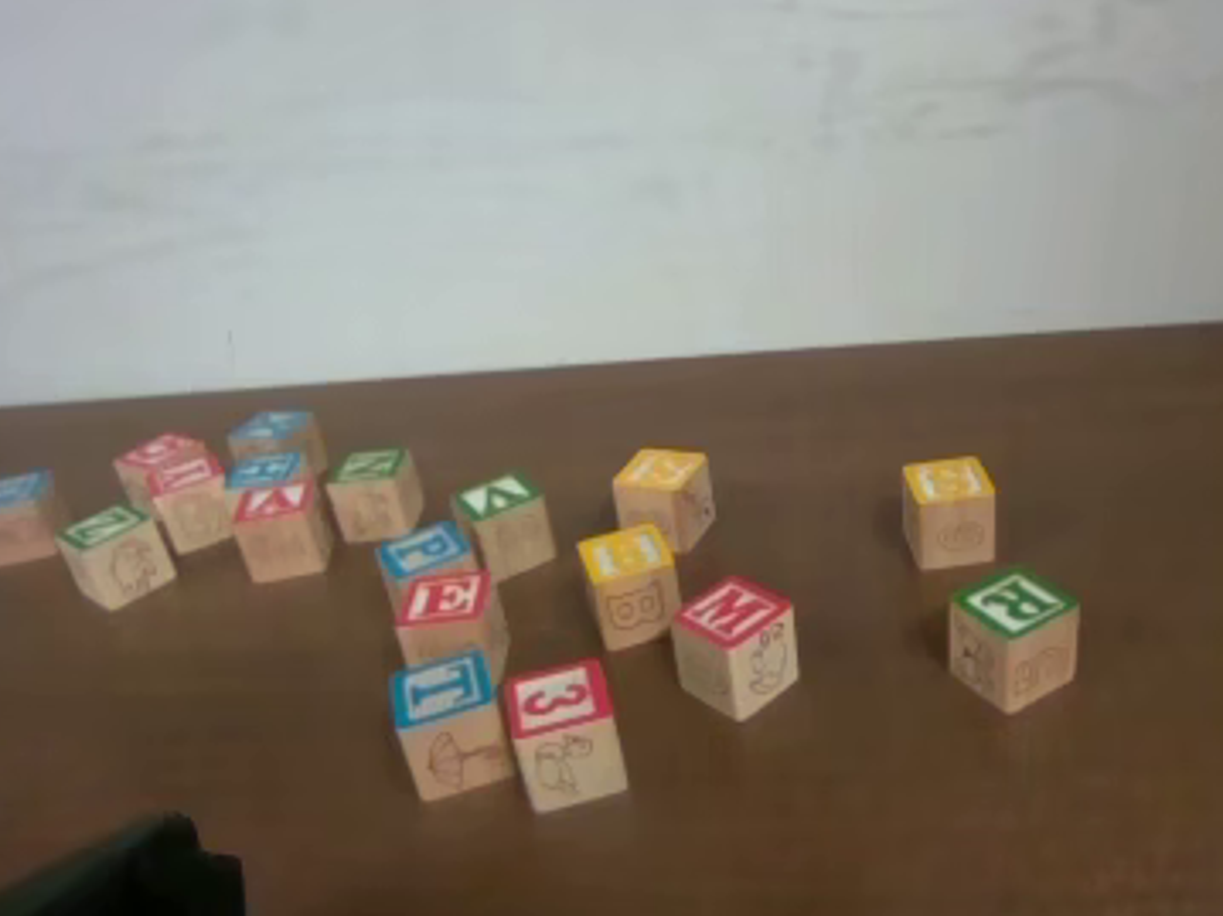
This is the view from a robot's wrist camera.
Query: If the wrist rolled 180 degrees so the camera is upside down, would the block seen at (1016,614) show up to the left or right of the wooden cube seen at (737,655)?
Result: Left
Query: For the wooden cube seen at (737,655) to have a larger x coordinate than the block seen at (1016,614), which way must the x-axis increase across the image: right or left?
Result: Left
